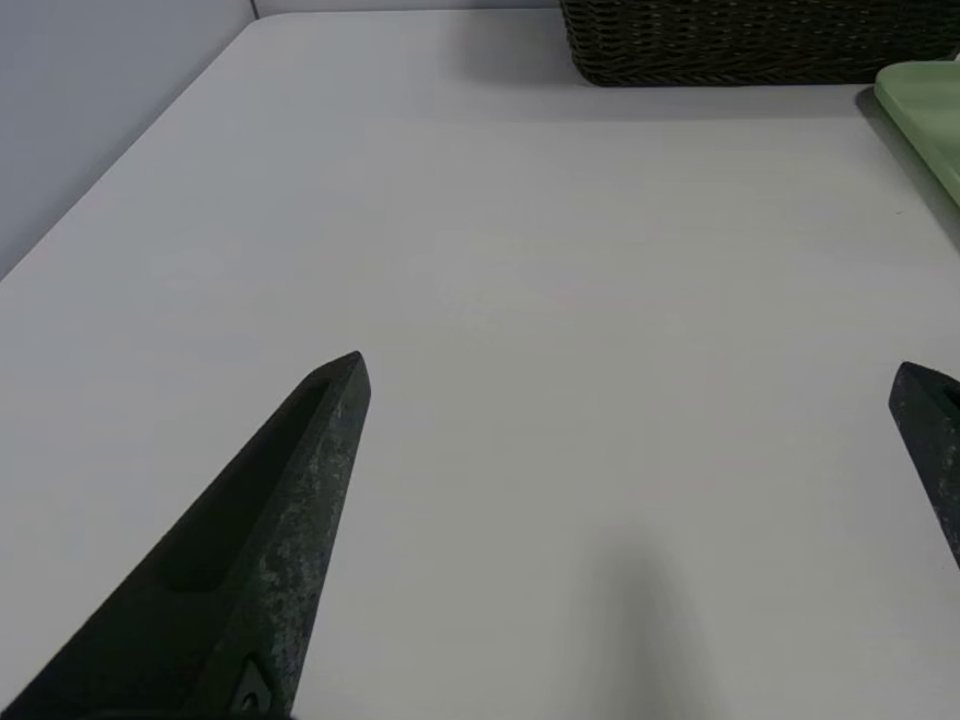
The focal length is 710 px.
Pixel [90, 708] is 4.4 in above the table.
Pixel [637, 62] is 0.7 in above the table.
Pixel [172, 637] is 4.3 in above the table.
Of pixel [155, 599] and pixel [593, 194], pixel [155, 599] is higher.
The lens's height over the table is 6.8 in.
